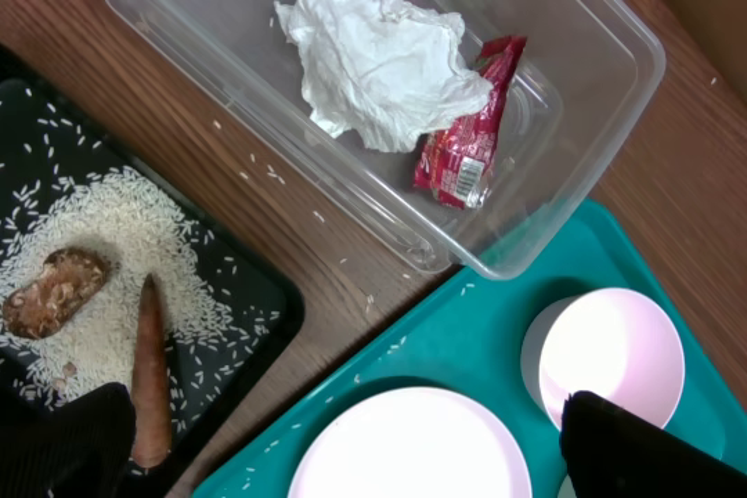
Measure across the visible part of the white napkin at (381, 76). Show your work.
Real span: about 12.3 cm
Endpoints: (305, 76), (479, 76)
Span in the image = 479 - 305 = 174 px
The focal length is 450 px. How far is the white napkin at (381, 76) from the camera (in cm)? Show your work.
Distance = focal length * real span / span in the image = 450 * 12.3 / 174 = 31.8 cm
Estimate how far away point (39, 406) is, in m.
0.298
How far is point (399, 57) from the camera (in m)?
0.305
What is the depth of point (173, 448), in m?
0.311
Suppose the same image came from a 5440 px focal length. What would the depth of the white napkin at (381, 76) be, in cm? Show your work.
Distance = focal length * real span / span in the image = 5440 * 12.3 / 174 = 384.6 cm
